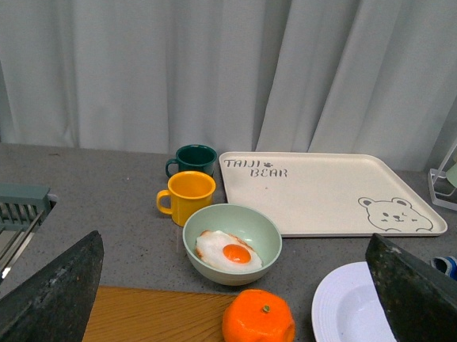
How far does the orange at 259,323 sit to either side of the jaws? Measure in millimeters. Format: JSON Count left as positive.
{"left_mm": -45}
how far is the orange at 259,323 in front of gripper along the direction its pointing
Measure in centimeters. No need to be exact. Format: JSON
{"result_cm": 12}
